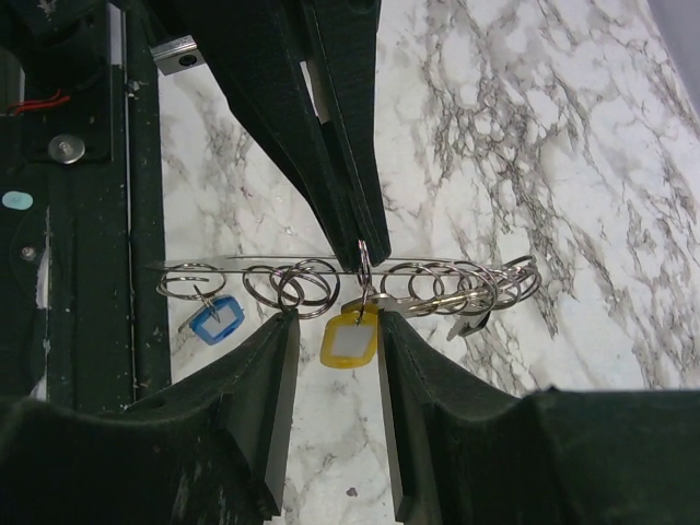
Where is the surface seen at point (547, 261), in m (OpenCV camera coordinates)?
(0.216, -0.004, 0.476)

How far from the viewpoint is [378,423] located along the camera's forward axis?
38.7 cm

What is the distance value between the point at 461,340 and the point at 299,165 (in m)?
0.347

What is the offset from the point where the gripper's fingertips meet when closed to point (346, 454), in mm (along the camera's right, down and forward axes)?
(-1, 146, 225)

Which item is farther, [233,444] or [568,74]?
[568,74]

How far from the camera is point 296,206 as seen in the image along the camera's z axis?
42.9 centimetres

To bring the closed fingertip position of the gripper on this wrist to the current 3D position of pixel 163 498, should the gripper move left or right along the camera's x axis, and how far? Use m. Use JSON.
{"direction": "left", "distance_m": 0.019}

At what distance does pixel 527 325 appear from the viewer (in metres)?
0.449

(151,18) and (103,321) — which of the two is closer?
(151,18)

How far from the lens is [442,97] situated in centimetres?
50.9

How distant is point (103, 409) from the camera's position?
0.345 metres

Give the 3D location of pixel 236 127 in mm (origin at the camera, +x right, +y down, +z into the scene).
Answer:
(-120, -142, 439)

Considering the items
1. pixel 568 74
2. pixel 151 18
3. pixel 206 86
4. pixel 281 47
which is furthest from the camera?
pixel 568 74

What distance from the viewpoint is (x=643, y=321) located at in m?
0.483

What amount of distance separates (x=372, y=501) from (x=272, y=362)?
1.038 feet

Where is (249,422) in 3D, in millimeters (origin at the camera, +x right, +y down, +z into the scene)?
(-21, 32, 86)

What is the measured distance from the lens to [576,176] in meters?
0.521

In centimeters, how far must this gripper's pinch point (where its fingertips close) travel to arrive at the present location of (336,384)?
25.6

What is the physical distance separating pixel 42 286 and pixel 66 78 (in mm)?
191

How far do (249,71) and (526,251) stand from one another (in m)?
0.433

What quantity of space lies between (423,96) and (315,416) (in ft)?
1.224

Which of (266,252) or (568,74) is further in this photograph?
(568,74)

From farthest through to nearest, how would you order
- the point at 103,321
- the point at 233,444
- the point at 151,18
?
1. the point at 103,321
2. the point at 151,18
3. the point at 233,444

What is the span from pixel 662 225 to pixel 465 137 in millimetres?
276

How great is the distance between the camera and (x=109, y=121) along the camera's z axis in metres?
0.405

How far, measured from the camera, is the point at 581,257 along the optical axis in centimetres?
48.8

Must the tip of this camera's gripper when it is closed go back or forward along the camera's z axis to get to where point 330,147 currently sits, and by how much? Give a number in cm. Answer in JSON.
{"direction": "back", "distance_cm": 2.7}
